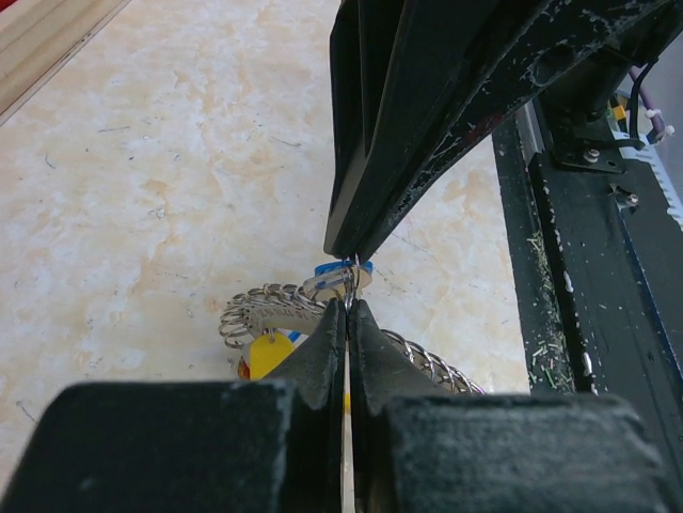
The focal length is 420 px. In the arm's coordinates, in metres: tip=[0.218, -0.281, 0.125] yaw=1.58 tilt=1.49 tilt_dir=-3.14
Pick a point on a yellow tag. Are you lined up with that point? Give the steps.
Yellow tag: pixel (269, 352)
Where the gripper would land, going straight down: (349, 310)
Offset right in the picture ~ -0.034 m
Offset up in the picture ~ 0.002 m
Picture right, in the arm's axes = (cos(yaw), sin(yaw)) = (cos(1.58), sin(1.58)) = (-0.009, 1.000)
Picture up, in the arm's axes = (-sin(yaw), cos(yaw)) = (-1.000, -0.009)
Move = offset right * picture right + offset up * picture up = -0.034 * (-0.009, 1.000) + 0.002 * (-1.000, -0.009) = (-0.002, -0.034) m
Target = tip + move = (0.218, -0.281) + (-0.002, -0.034) = (0.216, -0.315) m
Length of the move = sqrt((-0.002)**2 + (-0.034)**2) = 0.034 m
Lined up (within 0.02 m)? 0.034 >= 0.02, so no
